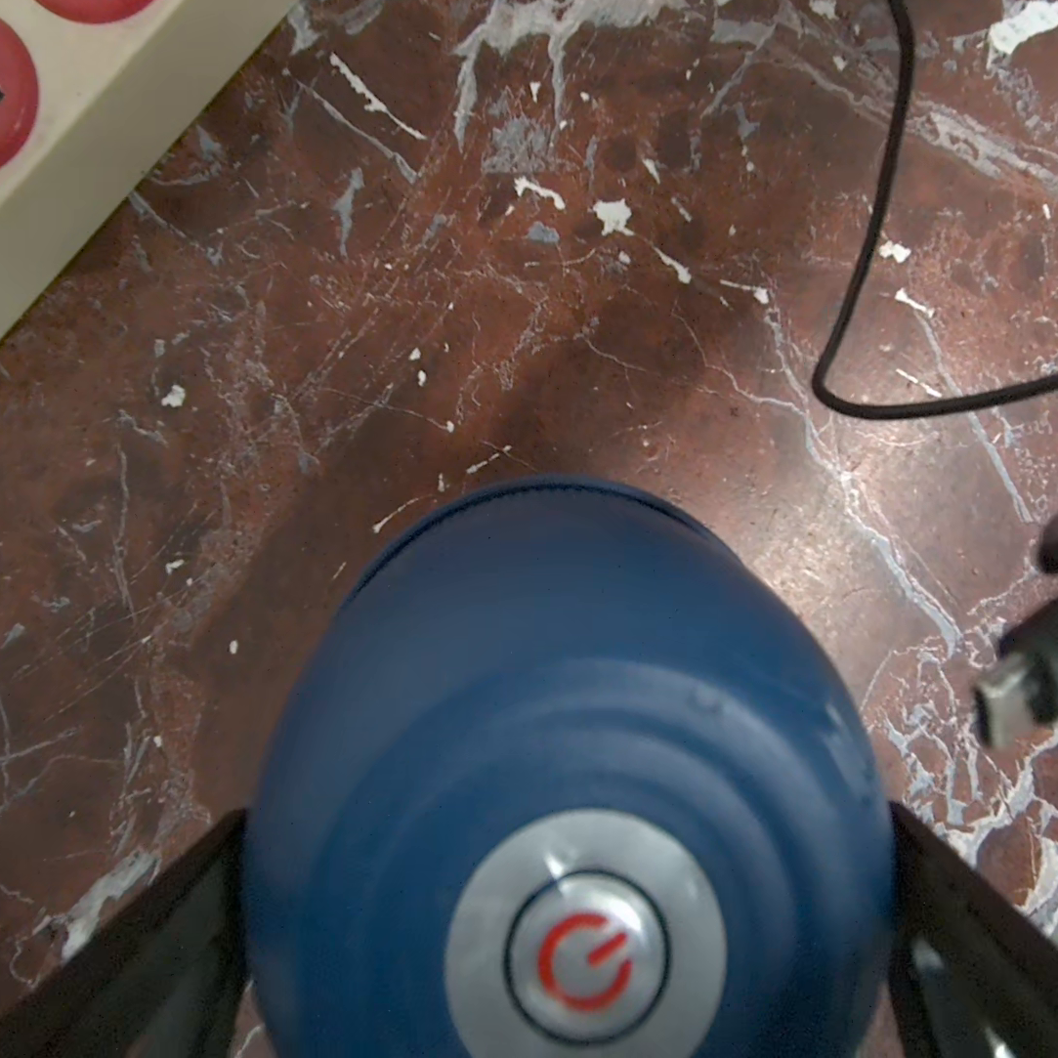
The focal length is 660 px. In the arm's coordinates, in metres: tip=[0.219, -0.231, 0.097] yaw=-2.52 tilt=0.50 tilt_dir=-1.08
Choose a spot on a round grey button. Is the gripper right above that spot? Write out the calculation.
Round grey button: at (591, 938)
Going straight down, the gripper lands at: (557, 840)
Offset right in the picture ≈ 0.002 m
Offset up in the picture ≈ 0.004 m
Picture right, in the arm's axes = (cos(yaw), sin(yaw)) = (cos(-2.52), sin(-2.52)) = (-0.813, -0.582)
Picture up, in the arm's axes = (-sin(yaw), cos(yaw)) = (0.582, -0.813)
Move = offset right × picture right + offset up × picture up = 0.002 × (-0.813, -0.582) + 0.004 × (0.582, -0.813) = (0.001, -0.004) m
Target = tip + move = (0.219, -0.231) + (0.001, -0.004) = (0.220, -0.235) m
Length of the move = √(0.001² + (-0.004)²) = 0.004 m
Lined up (within 0.02 m)? 0.004 < 0.02, so yes
